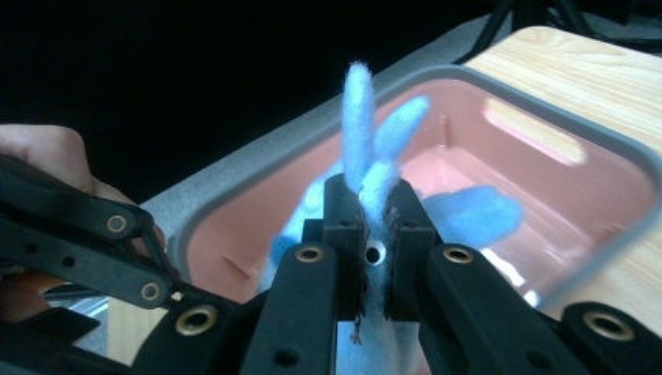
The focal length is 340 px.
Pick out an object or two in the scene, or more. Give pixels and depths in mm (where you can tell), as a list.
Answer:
- blue glove (367, 133)
- pink bin (547, 180): 253 mm

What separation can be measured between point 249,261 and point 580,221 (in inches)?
10.53

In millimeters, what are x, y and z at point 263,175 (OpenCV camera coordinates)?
(-55, -9, 277)

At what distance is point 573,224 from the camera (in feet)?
0.820

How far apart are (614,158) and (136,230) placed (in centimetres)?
24.3

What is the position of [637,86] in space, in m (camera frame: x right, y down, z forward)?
(0.288, -0.094, 0.316)

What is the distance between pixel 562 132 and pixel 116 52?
776 millimetres

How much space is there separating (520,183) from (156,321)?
344 millimetres

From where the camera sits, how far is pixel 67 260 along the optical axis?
0.094 meters

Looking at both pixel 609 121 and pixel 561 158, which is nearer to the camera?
pixel 561 158

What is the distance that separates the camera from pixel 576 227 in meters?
0.248

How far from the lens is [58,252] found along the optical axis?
9.1cm

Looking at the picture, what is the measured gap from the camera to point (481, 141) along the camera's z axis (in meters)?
0.297

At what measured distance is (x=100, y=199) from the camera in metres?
0.095

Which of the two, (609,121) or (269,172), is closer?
(269,172)

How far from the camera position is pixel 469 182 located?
12.06 inches

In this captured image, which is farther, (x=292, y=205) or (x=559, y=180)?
(x=292, y=205)

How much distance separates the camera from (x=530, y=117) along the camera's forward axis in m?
0.238
